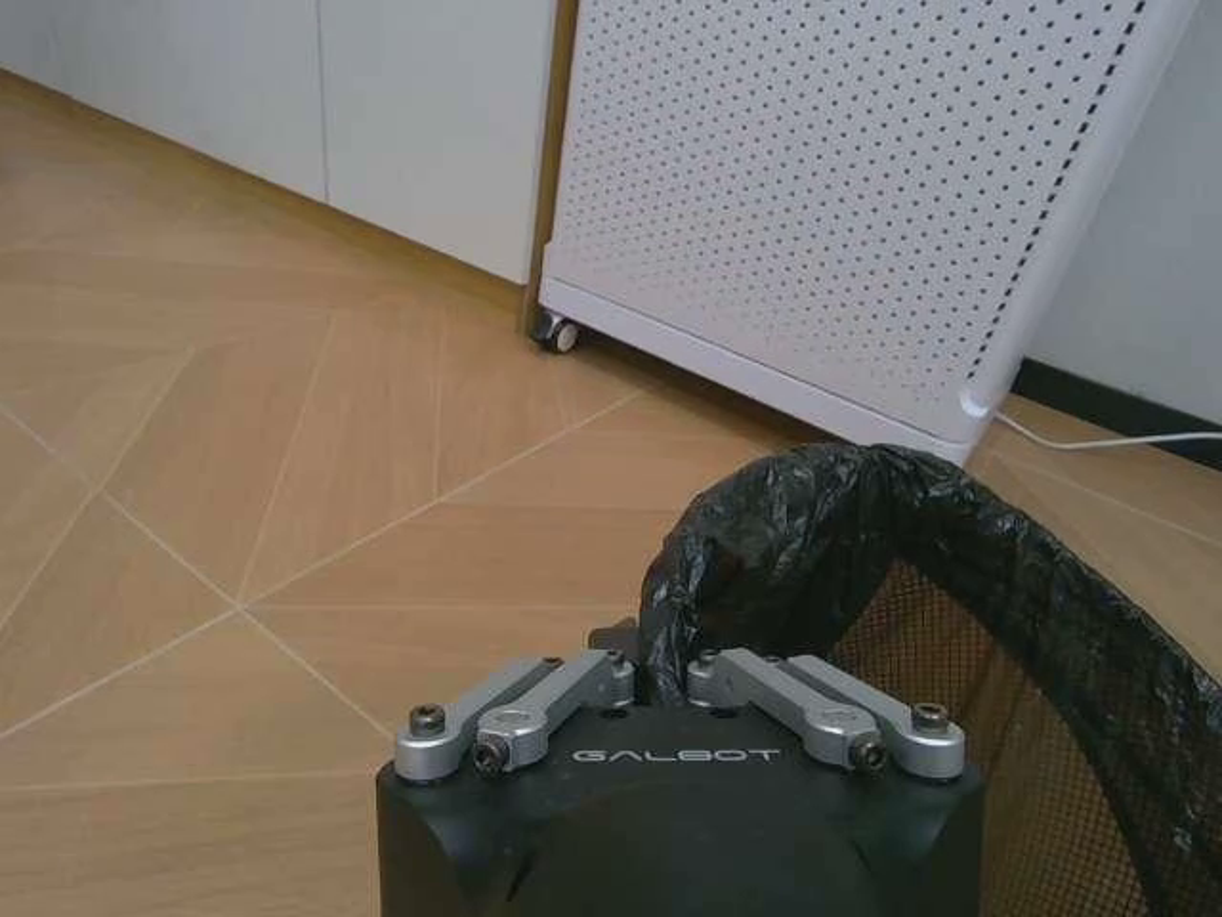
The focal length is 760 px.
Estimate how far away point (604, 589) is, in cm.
63.7
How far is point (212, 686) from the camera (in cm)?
49.2
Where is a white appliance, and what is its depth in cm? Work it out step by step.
Pixel: (825, 205)
Endpoints: (561, 158), (1079, 231)
Size in pixels = √((1079 - 561)² + (231 - 158)²) = 523 px
Real size ≈ 54.4 cm
Distance from the camera = focal length · real size / size in pixels = 760 · 54.4 / 523 = 79.1 cm
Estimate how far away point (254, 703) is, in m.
0.486
